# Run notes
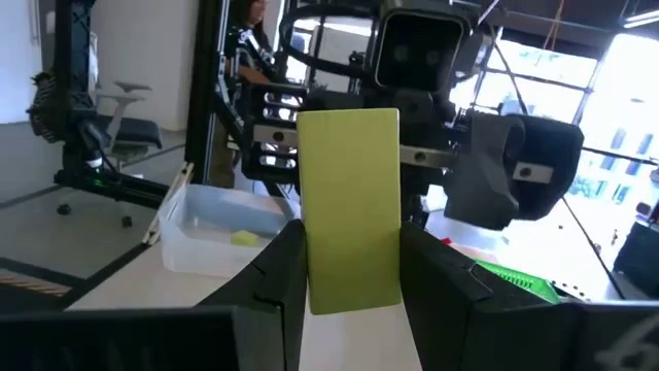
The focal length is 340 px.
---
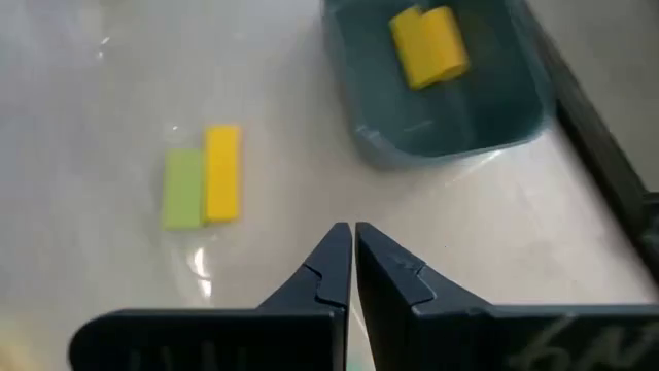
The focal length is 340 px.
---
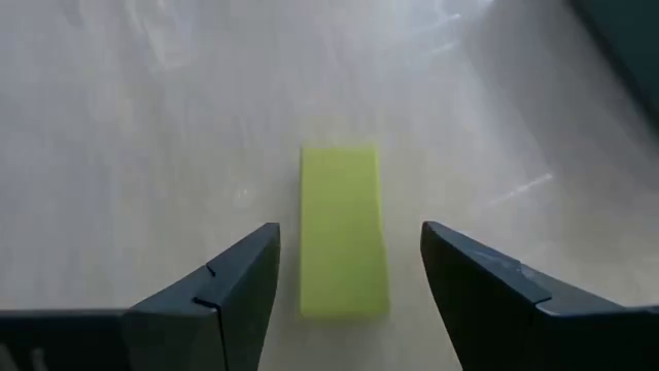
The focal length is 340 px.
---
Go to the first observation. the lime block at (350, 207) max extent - 5.9cm
